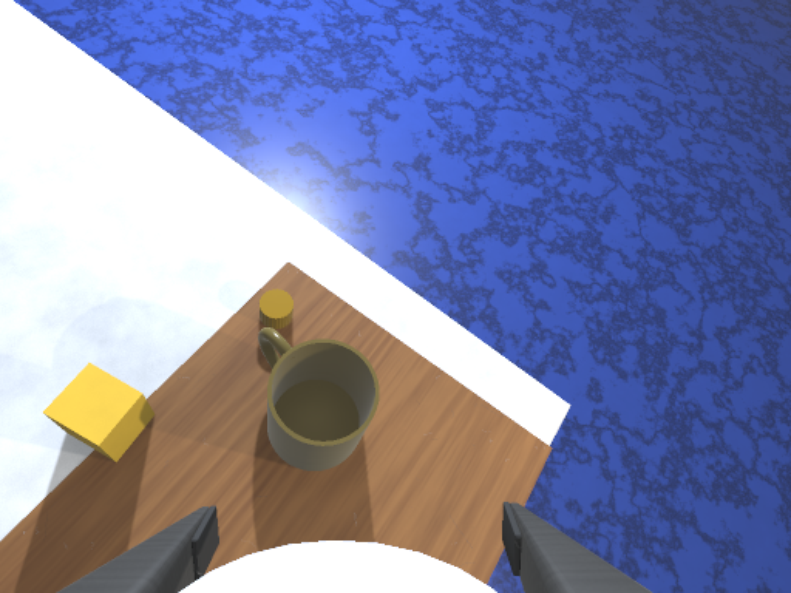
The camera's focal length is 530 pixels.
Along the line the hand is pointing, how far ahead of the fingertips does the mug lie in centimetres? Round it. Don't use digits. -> Twenty-seven centimetres.
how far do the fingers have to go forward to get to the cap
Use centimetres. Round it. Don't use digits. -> Thirty centimetres.
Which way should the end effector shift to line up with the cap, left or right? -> Left.
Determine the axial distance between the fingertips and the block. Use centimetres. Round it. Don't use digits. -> Twenty centimetres.
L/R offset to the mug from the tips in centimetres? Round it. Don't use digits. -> Left by five centimetres.
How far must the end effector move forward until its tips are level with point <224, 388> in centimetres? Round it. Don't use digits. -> Twenty-seven centimetres.
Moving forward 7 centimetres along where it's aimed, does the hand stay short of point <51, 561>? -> Yes.
